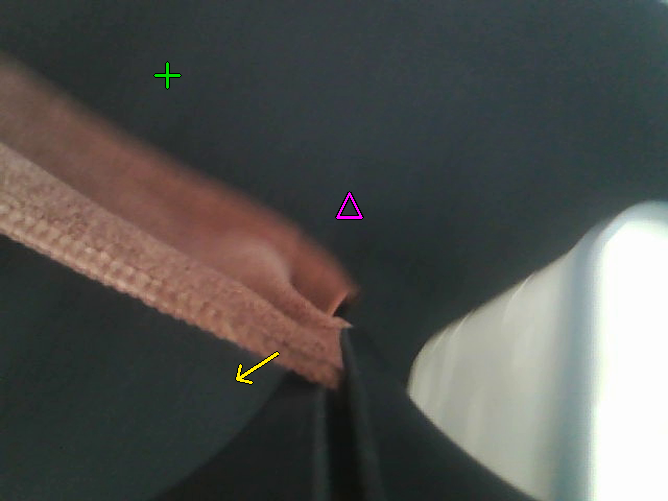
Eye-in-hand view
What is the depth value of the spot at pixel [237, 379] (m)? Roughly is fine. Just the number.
0.33
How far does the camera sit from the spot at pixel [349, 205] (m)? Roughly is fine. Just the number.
0.39
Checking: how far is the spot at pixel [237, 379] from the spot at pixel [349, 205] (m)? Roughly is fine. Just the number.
0.15
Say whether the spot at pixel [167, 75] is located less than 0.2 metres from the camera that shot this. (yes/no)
No
